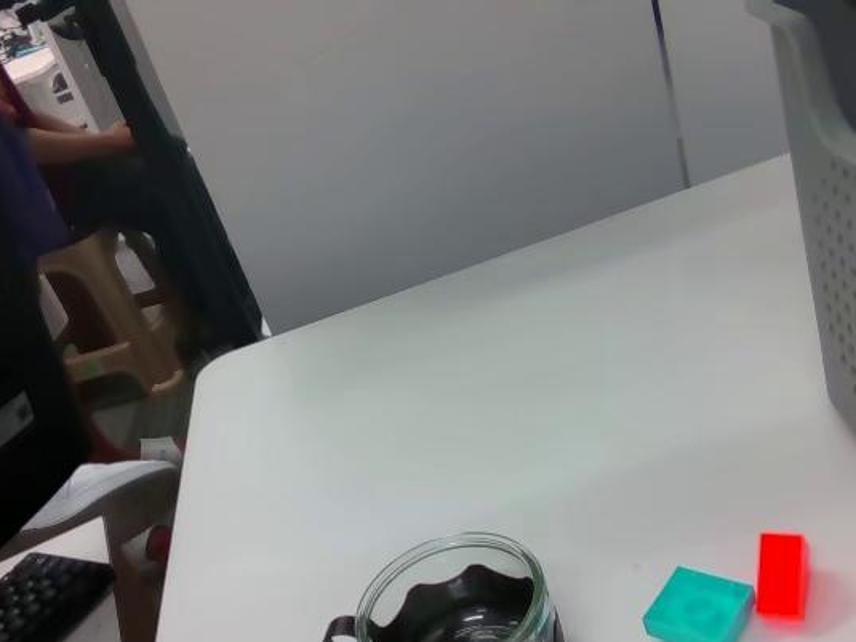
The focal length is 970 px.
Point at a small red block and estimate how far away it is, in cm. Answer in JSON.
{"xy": [784, 551], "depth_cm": 37.1}
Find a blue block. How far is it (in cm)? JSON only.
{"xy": [700, 612], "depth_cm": 37.0}
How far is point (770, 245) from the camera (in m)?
0.609
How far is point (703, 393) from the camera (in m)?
0.504
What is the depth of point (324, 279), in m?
0.835
